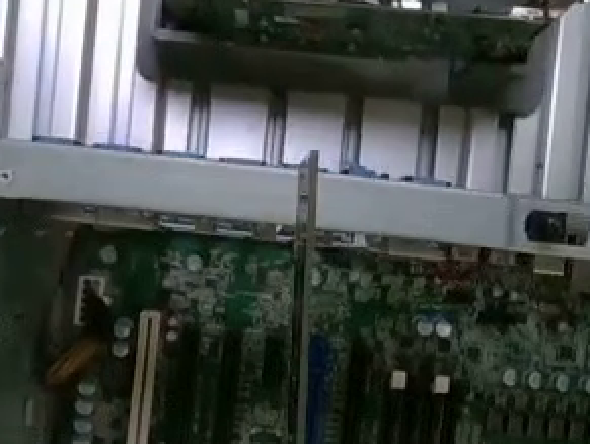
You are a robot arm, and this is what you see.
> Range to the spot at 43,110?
0.399 m.
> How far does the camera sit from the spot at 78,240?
0.378 m.
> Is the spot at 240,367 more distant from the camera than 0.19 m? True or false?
True.
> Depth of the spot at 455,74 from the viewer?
0.411 m.
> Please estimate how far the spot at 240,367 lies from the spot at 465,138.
0.165 m.
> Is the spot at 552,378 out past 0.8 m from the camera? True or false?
False.
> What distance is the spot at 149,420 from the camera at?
0.369 m.
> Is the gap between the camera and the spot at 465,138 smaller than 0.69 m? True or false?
True.
